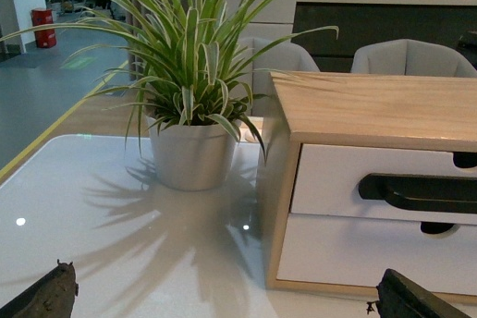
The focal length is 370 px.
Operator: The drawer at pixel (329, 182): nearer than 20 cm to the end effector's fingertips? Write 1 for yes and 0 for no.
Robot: 0
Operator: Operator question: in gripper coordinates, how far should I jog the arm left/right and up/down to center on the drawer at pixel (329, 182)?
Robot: right by 12.9 cm, down by 9.6 cm
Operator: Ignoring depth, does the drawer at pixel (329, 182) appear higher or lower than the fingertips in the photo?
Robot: higher
